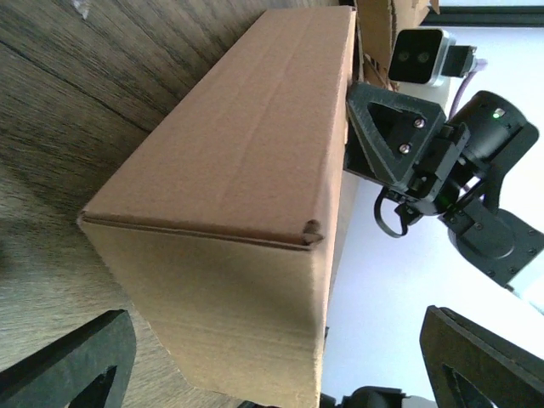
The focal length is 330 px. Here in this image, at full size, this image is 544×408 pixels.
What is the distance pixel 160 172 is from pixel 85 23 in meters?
0.06

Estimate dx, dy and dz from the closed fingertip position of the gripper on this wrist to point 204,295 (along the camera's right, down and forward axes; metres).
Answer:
(-0.018, -0.013, -0.013)

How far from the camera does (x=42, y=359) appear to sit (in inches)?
2.57

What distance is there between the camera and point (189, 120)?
0.10 m

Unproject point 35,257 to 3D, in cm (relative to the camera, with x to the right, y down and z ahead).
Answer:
(-7.2, 1.5, 9.8)

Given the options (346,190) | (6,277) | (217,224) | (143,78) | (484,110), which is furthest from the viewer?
(346,190)

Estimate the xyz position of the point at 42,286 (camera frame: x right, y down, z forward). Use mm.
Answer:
(-72, 25, 102)

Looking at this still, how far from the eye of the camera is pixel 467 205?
11.63 inches

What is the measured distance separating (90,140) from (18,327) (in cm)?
6.1

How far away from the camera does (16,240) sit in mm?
93

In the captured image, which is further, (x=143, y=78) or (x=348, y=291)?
(x=348, y=291)

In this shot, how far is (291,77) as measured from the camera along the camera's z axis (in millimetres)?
117

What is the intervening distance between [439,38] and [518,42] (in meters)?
0.62

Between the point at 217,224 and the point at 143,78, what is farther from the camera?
the point at 143,78

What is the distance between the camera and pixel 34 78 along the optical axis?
0.290 ft

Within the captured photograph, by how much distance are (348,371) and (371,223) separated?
31.1cm

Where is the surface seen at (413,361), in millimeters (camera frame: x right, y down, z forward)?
(272, 305, 651)

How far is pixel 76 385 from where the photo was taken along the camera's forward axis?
7.0 cm

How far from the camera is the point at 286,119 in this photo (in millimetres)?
94

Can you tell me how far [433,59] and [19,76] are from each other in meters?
0.27

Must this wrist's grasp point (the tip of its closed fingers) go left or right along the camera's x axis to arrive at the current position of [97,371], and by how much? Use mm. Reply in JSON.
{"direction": "left", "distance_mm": 43}

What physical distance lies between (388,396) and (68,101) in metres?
0.43

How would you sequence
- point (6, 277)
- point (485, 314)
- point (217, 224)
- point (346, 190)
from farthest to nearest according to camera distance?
point (485, 314)
point (346, 190)
point (6, 277)
point (217, 224)

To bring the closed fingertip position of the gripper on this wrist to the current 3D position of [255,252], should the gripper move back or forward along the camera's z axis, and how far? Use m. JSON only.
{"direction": "back", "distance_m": 0.030}

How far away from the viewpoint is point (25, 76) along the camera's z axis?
0.283 feet

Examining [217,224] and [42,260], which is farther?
[42,260]

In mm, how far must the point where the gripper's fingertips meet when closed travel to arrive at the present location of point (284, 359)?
14
